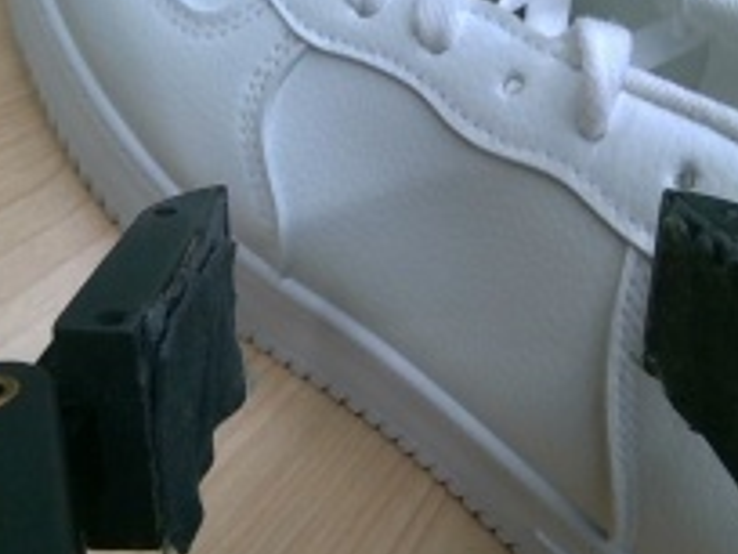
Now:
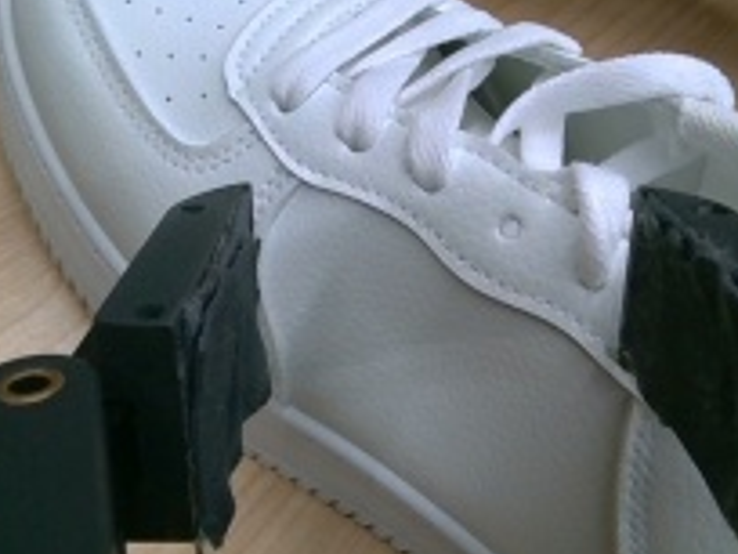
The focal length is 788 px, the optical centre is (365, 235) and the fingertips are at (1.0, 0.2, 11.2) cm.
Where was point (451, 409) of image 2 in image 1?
[446, 272]
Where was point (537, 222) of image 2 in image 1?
[539, 79]
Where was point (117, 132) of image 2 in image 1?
[128, 0]
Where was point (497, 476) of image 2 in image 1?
[487, 336]
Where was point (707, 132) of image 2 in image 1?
[711, 8]
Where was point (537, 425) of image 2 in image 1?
[532, 282]
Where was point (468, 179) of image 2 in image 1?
[473, 39]
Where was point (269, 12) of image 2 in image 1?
out of view
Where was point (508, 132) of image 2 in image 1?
[514, 6]
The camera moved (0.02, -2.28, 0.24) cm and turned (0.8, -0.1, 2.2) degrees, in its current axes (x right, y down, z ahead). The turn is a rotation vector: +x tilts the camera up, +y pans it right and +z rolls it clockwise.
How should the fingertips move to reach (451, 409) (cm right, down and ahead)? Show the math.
Match in image 1: (446, 272)
Lens distortion: small
Without the rotation = (446, 272) rotated by (-0.8, 0.1, -2.2) degrees = (449, 280)
Parallax in y = 280 − 409 = -129 px
Pixels from centre = 280 − 235 = 45 px
Depth = (focal length × move down − pixels from centre × move ahead) / parallax = (788 × (-2.28) − 45 × 0.24) / (-129) = (-1796.64 − 10.8) / (-129) = -1807.44 / (-129) = 14.0 cm
Right of the camera = (x − centre x) × depth / focal length = (451 − 365) × 14.0 / 788 = 1.5 cm
Down from the camera = (y − centre y) × depth / focal length = (409 − 235) × 14.0 / 788 = 3.1 cm
Offset = (right, down, depth) − fingertips = (1.5, 3.1, 14.0) − (1.0, 0.2, 11.2) = (0.5, 2.9, 2.8) cm
Between the fingers? no
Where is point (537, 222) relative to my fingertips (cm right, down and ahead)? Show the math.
Match in image 1: (539, 79)
Lens distortion: small
Without the rotation = (539, 79) rotated by (-0.8, 0.1, -2.2) degrees = (534, 84)
Parallax in y = 84 − 222 = -138 px
Pixels from centre = 84 − 235 = -151 px
Depth = (focal length × move down − pixels from centre × move ahead) / parallax = (788 × (-2.28) − (-151) × 0.24) / (-138) = (-1796.64 − (-36.24)) / (-138) = -1760.4 / (-138) = 12.8 cm
Right of the camera = (x − centre x) × depth / focal length = (537 − 365) × 12.8 / 788 = 2.8 cm
Down from the camera = (y − centre y) × depth / focal length = (222 − 235) × 12.8 / 788 = -0.2 cm
Offset = (right, down, depth) − fingertips = (2.8, -0.2, 12.8) − (1.0, 0.2, 11.2) = (1.8, -0.4, 1.6) cm
Between the fingers? no
